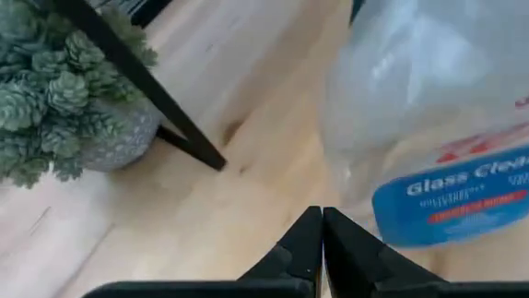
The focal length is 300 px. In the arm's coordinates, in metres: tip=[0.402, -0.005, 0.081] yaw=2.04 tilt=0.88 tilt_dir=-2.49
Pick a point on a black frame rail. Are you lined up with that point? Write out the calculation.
Black frame rail: at (203, 153)
Spot straight below the gripper: (345, 270)
Offset right in the picture ≈ -0.101 m
Offset up in the picture ≈ 0.087 m
Picture right, in the arm's axes = (cos(yaw), sin(yaw)) = (cos(2.04), sin(2.04)) = (-0.452, 0.892)
Picture up, in the arm's axes = (-sin(yaw), cos(yaw)) = (-0.892, -0.452)
Move = offset right * picture right + offset up * picture up = -0.101 * (-0.452, 0.892) + 0.087 * (-0.892, -0.452) = (-0.032, -0.129) m
Target = tip + move = (0.402, -0.005) + (-0.032, -0.129) = (0.370, -0.134) m
Distance to move = sqrt((-0.032)^2 + (-0.129)^2) = 0.133 m
Lined up (within 0.02 m)? 0.133 >= 0.02, so no
